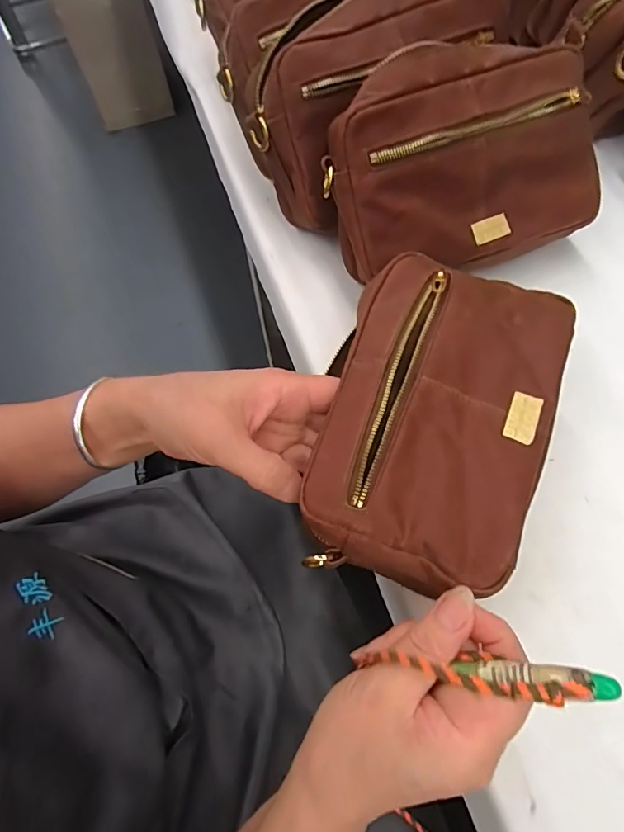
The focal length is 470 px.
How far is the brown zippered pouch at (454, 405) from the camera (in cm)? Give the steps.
Edges: (488, 279), (397, 583)
Real size ≈ 17.7 cm
Size in the image = √((488 − 397)² + (583 − 279)²) = 317 px
Distance = focal length × real size / size in the image = 470 × 17.7 / 317 = 26.2 cm
